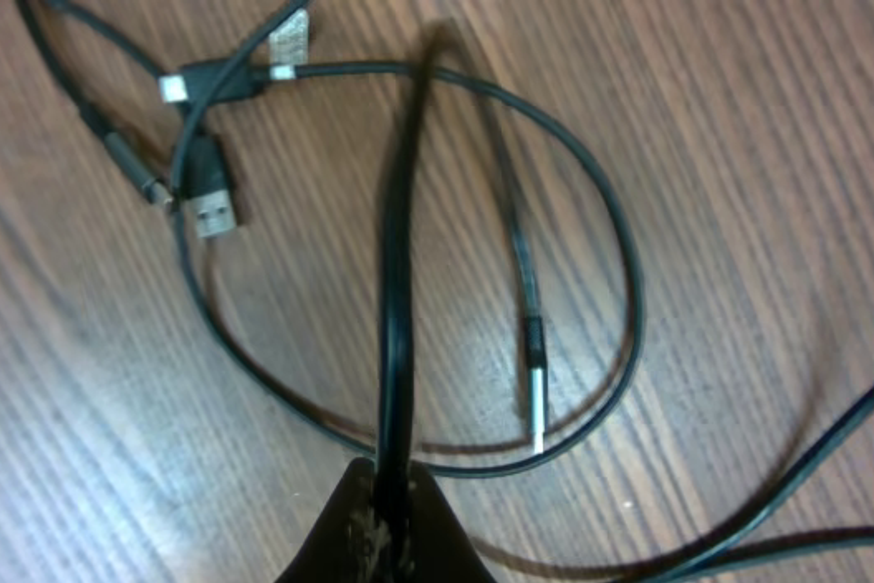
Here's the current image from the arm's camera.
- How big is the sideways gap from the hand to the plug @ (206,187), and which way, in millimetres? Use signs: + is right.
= -59
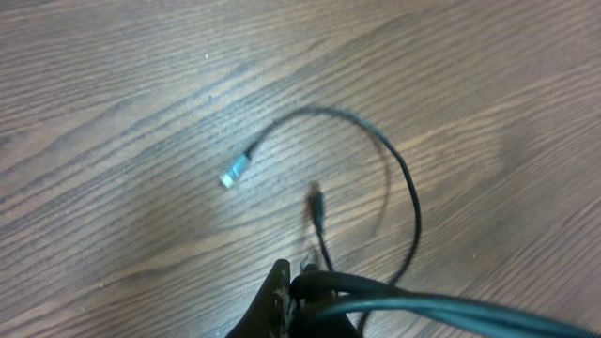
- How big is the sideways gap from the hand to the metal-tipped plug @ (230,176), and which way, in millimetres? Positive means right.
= -58
